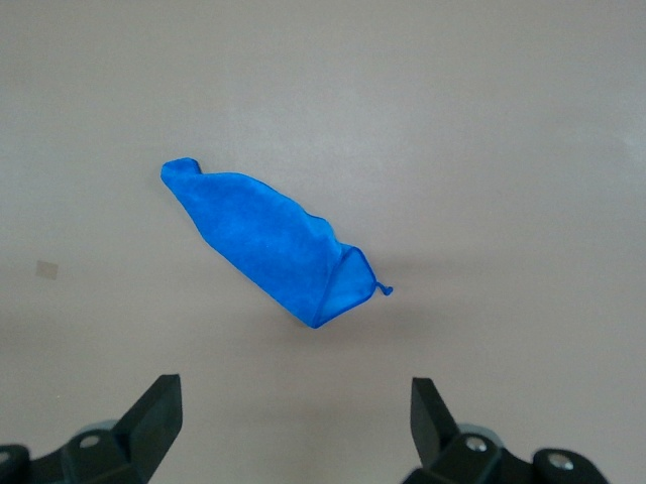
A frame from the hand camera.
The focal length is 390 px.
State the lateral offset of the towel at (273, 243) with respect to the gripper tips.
left: 6.0 cm

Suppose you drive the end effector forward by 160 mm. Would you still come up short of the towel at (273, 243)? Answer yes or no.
yes

